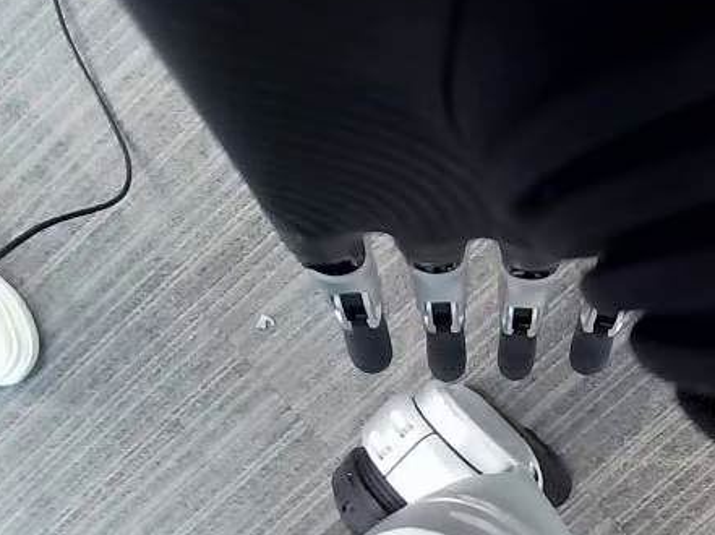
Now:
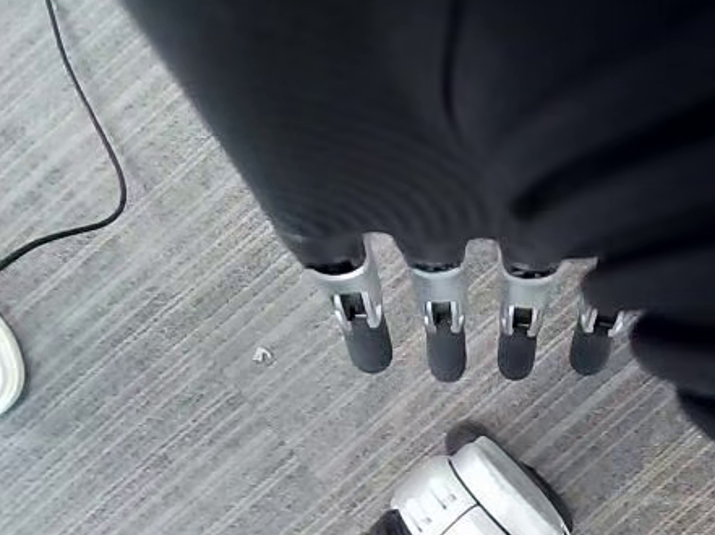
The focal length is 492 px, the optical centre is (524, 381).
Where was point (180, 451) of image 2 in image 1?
[192, 416]
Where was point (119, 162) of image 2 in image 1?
[121, 135]
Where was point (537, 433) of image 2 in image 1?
[536, 397]
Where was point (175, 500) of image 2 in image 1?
[189, 463]
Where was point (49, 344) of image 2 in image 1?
[62, 315]
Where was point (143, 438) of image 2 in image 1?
[156, 404]
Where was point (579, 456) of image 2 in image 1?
[578, 418]
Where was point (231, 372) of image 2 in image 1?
[236, 339]
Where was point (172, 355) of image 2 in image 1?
[179, 324]
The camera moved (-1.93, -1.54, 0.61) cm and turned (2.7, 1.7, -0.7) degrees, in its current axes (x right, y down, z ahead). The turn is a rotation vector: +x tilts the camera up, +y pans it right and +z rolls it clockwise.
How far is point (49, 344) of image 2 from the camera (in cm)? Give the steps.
In image 1: (62, 315)
Lens distortion: small
With the camera's turn undone = (62, 315) rotated by (-2.7, -1.7, 0.7) degrees = (37, 331)
Disparity in y = 331 − 344 = -13 px
Pixels from centre = 331 − 381 = -50 px
Depth = (focal length × move down − pixels from centre × move ahead) ÷ disparity = (492 × (-1.54) − (-50) × 0.61) ÷ (-13) = (-757.68 − (-30.5)) ÷ (-13) = -727.18 ÷ (-13) = 55.9 cm
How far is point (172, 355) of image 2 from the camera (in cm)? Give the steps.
In image 1: (179, 324)
Lens distortion: small
With the camera's turn undone = (179, 324) rotated by (-2.7, -1.7, 0.7) degrees = (159, 342)
Disparity in x = 159 − 172 = -13 px
Pixels from centre = 159 − 524 = -365 px
Depth = (focal length × move right − pixels from centre × move ahead) ÷ disparity = (492 × (-1.93) − (-365) × 0.61) ÷ (-13) = (-949.56 − (-222.65)) ÷ (-13) = -726.91 ÷ (-13) = 55.9 cm
